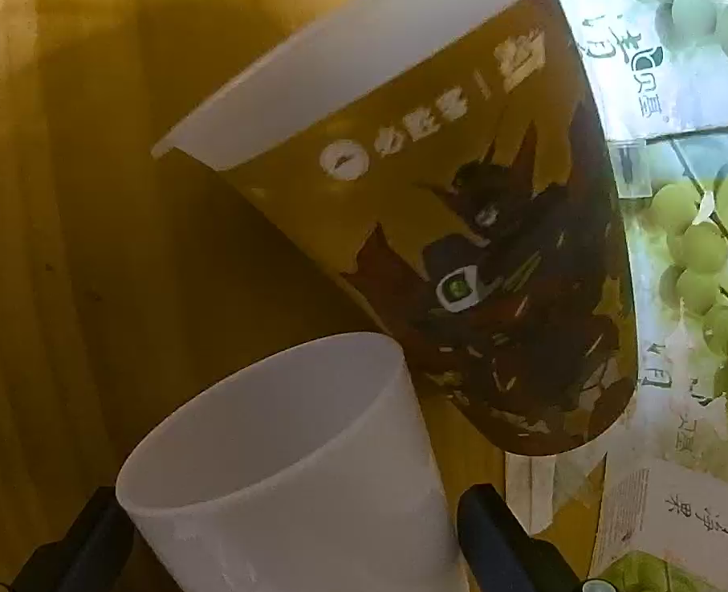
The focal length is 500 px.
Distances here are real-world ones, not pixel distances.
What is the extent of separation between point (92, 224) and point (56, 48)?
4.9 cm

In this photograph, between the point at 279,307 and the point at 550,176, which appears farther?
the point at 279,307

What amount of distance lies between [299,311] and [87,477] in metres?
0.07

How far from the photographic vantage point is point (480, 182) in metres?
0.07

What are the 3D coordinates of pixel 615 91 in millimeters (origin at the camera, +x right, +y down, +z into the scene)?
(112, -92, 186)

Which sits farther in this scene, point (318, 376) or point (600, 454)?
point (600, 454)

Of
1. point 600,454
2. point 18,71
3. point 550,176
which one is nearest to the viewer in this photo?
point 550,176

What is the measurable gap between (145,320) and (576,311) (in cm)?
9.5

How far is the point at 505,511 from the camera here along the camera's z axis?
0.10 m

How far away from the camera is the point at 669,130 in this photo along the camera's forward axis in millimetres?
172

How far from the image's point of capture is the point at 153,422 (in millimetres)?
111

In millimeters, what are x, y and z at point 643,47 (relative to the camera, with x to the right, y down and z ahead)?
(121, -108, 168)

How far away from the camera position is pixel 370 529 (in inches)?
3.18

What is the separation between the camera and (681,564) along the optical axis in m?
0.19

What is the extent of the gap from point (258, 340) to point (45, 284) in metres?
0.06

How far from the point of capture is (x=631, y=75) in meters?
0.18

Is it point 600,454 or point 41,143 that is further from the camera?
point 600,454

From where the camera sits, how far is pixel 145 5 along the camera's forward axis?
0.350 feet

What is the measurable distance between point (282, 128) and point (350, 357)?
61 millimetres

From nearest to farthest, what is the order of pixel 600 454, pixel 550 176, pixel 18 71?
pixel 550 176
pixel 18 71
pixel 600 454

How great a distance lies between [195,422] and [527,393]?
74 mm

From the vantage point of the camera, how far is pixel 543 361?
94 millimetres

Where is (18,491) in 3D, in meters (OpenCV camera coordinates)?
(-0.085, 0.047, 0.094)
